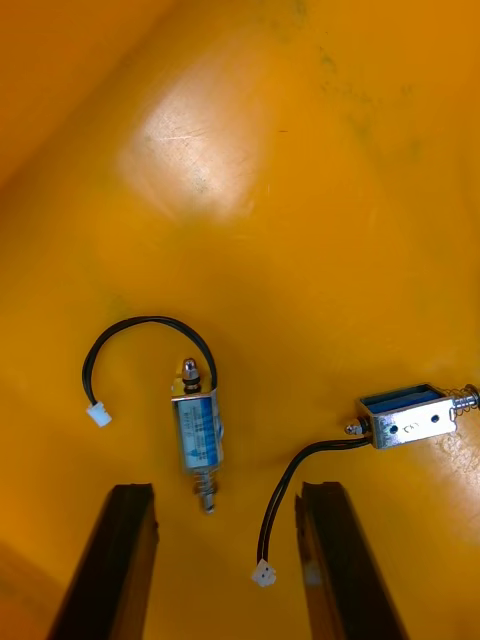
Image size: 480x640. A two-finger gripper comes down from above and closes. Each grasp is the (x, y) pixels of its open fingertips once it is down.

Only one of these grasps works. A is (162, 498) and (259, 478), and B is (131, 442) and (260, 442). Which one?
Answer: B

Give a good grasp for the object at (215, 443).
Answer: [[146, 440], [250, 430]]

